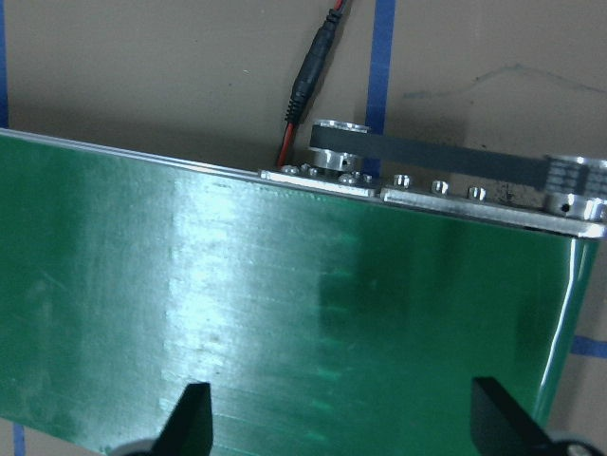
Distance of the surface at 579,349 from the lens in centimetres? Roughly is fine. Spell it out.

twenty-three centimetres

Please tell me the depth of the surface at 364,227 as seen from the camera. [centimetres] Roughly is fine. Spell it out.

seventeen centimetres

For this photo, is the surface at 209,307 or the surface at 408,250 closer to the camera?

the surface at 408,250

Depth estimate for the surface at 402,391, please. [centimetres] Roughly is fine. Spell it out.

eighteen centimetres

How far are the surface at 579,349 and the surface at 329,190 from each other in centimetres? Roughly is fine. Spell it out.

sixteen centimetres

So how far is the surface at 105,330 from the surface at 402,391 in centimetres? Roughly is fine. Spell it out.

fourteen centimetres

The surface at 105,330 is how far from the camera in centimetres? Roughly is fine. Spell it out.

twenty-one centimetres

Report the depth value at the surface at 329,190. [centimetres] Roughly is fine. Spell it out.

eighteen centimetres

